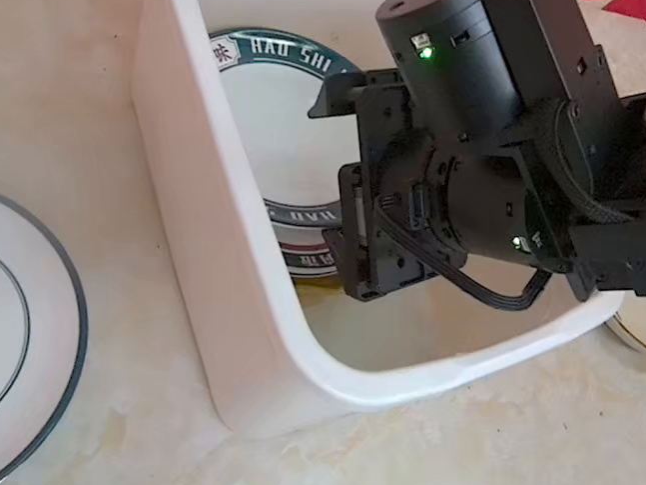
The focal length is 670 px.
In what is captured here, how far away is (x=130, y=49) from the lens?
0.538m

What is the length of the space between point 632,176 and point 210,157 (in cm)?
22.3

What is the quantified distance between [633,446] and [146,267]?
0.428 metres

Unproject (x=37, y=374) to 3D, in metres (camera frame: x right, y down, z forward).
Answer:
(-0.161, 0.069, 0.421)

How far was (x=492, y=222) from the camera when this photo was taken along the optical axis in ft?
0.868

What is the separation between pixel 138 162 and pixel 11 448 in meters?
0.192

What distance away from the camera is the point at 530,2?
0.213 metres

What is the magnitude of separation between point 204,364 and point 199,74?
0.194m

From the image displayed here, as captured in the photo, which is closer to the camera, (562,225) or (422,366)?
(562,225)

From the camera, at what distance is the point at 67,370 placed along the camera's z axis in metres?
0.427

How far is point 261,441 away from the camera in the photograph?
1.484 feet

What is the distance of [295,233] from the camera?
1.552ft

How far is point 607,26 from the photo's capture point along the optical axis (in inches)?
33.58

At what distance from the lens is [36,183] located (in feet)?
1.534

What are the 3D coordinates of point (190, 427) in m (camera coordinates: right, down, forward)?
(-0.079, 0.105, 0.440)

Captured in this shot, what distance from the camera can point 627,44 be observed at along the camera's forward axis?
33.61 inches

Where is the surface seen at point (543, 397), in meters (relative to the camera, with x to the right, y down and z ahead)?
(0.187, 0.120, 0.551)

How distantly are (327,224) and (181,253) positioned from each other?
102 mm

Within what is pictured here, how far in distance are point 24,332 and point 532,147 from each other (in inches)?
12.74
